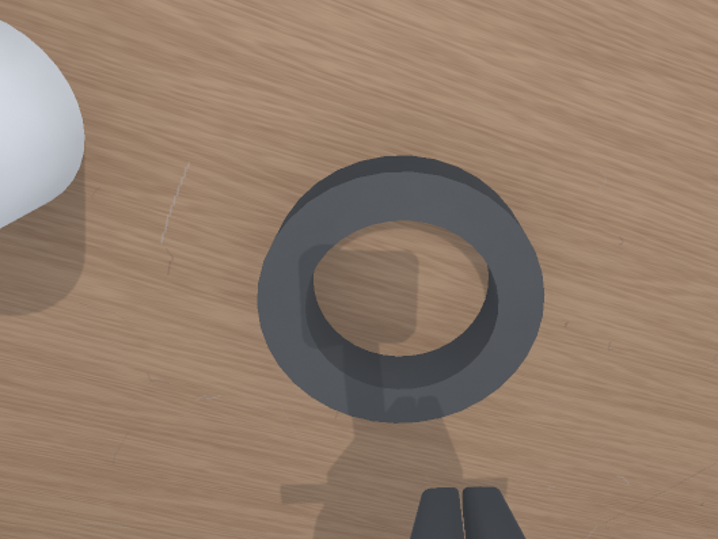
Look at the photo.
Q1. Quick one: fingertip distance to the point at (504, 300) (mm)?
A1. 104 mm

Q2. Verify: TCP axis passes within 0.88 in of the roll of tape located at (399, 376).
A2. Nope

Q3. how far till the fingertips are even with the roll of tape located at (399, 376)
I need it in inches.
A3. 4.3 in

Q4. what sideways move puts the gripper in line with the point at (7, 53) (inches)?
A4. 5.4 in to the left

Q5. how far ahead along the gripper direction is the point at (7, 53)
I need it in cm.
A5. 9.7 cm

